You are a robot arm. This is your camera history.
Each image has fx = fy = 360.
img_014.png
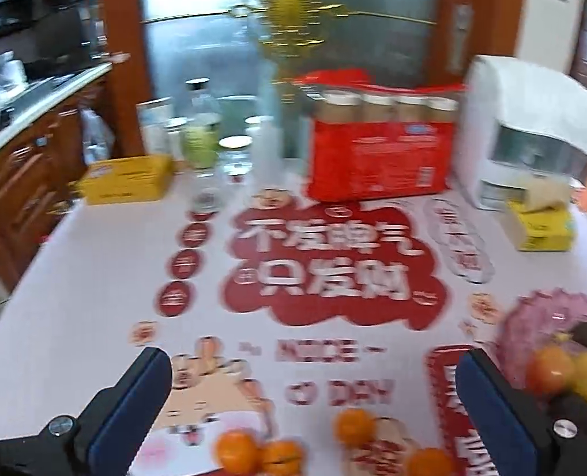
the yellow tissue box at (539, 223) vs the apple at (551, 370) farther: the yellow tissue box
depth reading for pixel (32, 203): 126.1 centimeters
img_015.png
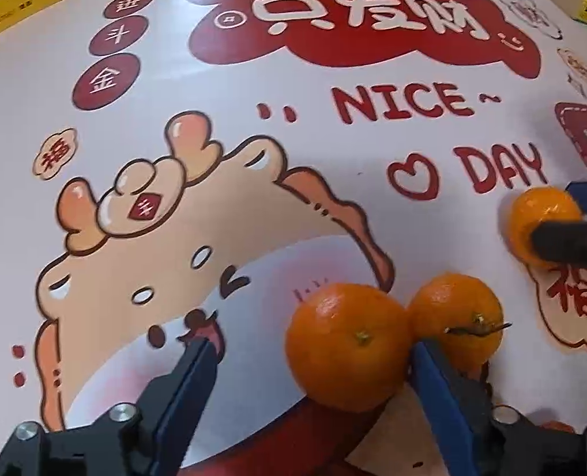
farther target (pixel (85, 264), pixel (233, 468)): pixel (85, 264)
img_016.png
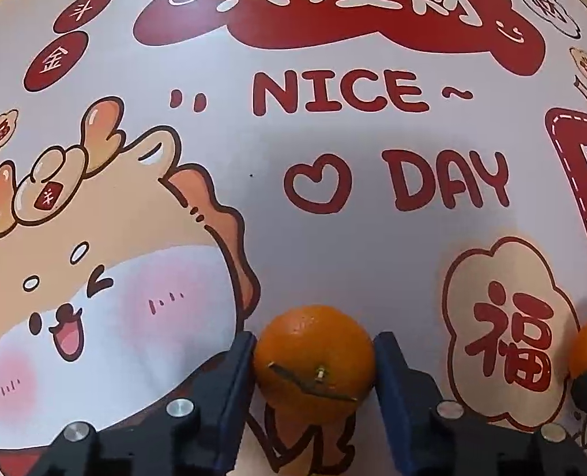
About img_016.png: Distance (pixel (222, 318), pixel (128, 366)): 4.4 centimeters
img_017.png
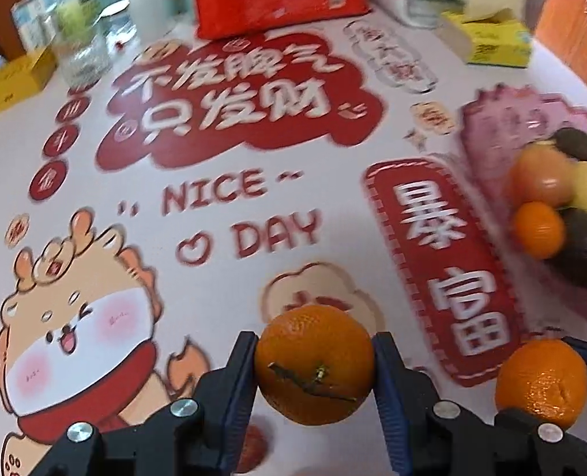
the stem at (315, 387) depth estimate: 9.3 centimeters
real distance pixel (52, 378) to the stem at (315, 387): 23.7 centimeters
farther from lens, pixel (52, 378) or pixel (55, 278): pixel (55, 278)
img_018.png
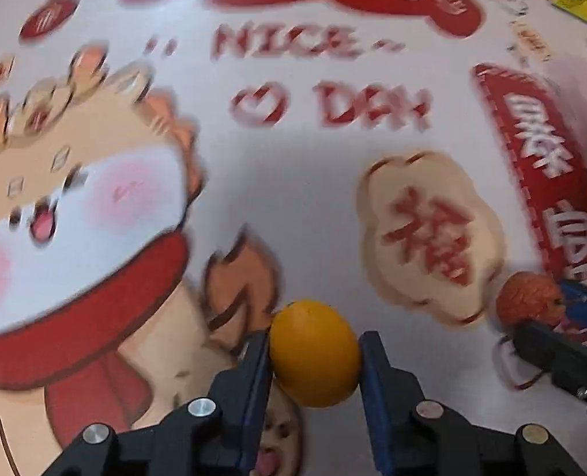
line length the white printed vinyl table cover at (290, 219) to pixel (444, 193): 8.4 centimeters
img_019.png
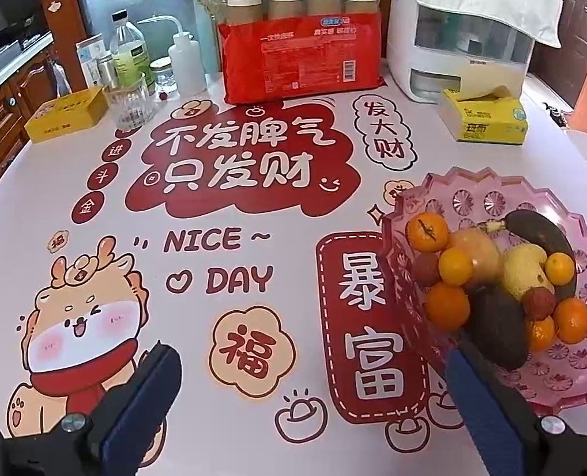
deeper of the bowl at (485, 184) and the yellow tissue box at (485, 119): the yellow tissue box
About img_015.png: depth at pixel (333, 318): 10.9 centimeters
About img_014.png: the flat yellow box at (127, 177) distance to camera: 62.7 centimeters
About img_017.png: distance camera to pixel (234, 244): 27.5 centimeters
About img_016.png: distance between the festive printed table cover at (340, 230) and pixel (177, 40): 15.9 centimeters
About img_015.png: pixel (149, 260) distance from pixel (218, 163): 6.1 centimeters
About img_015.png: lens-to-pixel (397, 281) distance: 15.1 centimeters
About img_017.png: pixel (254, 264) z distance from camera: 26.5 centimeters
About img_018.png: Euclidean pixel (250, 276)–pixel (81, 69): 17.5 centimeters
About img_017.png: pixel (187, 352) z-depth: 22.9 centimeters
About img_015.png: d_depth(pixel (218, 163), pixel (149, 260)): 2.3 centimeters
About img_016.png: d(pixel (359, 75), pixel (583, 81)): 20.4 centimeters
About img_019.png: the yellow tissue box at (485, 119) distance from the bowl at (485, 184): 18.6 centimeters
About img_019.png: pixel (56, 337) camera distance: 32.5 centimeters
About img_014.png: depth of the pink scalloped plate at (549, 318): 37.8 centimeters
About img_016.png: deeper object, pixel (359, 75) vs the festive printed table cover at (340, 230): pixel (359, 75)
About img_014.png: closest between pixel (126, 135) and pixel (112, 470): pixel (112, 470)
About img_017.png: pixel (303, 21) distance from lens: 48.3 centimeters
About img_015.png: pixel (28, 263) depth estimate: 15.3 centimeters
